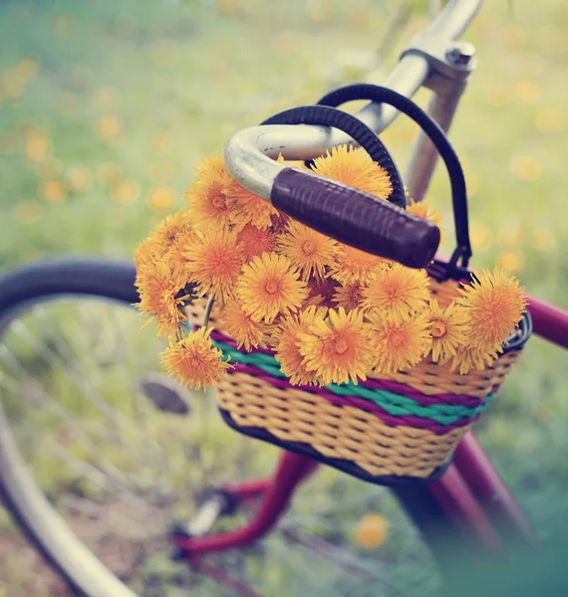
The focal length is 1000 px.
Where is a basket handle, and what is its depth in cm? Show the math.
Pixel: (437, 142)
Edge pixels: (366, 83), (469, 256)
Apparent size = sqrt((469 - 366)**2 + (256 - 83)**2) = 201 px
True size ~ 14.0 cm
Distance = focal length * true size / apparent size = 1000 * 14.0 / 201 = 69.7 cm
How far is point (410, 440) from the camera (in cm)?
71.8
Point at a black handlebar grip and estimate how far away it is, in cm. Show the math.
Pixel: (356, 218)
Edge pixels: (274, 184), (435, 250)
Apparent size = sqrt((435 - 274)**2 + (250 - 184)**2) = 174 px
True size ~ 9.9 cm
Distance = focal length * true size / apparent size = 1000 * 9.9 / 174 = 56.9 cm
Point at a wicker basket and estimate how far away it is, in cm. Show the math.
Pixel: (385, 403)
Edge pixels: (340, 469), (441, 131)
Apparent size = sqrt((441 - 340)**2 + (469 - 131)**2) = 353 px
True size ~ 25.7 cm
Distance = focal length * true size / apparent size = 1000 * 25.7 / 353 = 72.8 cm
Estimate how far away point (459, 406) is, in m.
0.696
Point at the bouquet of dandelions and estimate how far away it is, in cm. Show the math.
Pixel: (309, 290)
Edge pixels: (136, 257), (515, 325)
Apparent size = sqrt((515 - 136)**2 + (325 - 257)**2) = 385 px
True size ~ 24.6 cm
Distance = focal length * true size / apparent size = 1000 * 24.6 / 385 = 63.9 cm
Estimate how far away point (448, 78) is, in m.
0.762
